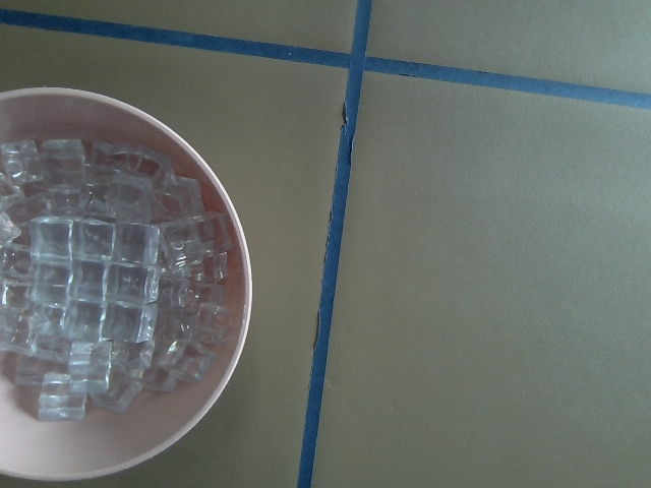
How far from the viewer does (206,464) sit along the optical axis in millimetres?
342

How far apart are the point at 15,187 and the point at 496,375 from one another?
0.343m

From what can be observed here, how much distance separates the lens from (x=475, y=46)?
0.332 meters

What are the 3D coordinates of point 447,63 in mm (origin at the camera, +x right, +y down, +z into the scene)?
(85, -127, 332)

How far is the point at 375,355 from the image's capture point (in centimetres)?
34.2

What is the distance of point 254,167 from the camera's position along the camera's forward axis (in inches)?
13.08

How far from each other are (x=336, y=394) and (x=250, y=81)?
232 millimetres

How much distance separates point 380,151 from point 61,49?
0.767 feet

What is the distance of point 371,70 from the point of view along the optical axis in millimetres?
331

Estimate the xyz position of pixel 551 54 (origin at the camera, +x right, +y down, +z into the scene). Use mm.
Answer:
(160, -134, 334)

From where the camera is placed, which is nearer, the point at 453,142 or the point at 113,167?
the point at 113,167

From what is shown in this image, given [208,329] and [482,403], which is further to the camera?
[482,403]

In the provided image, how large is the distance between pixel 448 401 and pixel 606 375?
12.0 cm

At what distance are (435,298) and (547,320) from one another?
0.277 feet

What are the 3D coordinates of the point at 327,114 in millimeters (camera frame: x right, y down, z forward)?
(0, -91, 332)

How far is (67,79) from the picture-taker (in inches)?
12.86

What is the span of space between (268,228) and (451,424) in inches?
7.73

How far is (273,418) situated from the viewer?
342 mm

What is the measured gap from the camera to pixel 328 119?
0.332 m

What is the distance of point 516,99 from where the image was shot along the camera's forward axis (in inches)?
13.19

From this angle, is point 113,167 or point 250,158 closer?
point 113,167
